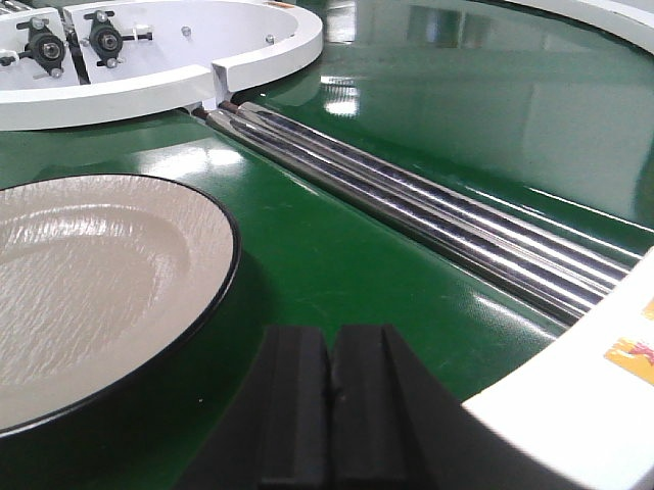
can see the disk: True.
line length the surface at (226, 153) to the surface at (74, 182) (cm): 17
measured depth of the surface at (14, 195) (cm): 35
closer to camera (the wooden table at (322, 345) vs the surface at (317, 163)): Not in view.
